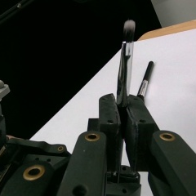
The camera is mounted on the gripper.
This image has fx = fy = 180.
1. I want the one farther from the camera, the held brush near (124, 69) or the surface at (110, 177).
I'd go with the surface at (110, 177).
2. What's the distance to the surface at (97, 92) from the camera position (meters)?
Roughly 0.473 meters from the viewpoint.
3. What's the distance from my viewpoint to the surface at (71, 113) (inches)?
Roughly 18.7 inches from the viewpoint.
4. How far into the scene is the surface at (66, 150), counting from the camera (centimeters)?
14.9 centimeters, roughly.
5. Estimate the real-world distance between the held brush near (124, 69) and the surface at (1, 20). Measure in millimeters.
1139 millimeters or so.
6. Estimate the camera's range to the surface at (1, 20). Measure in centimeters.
99.8 centimeters, roughly.
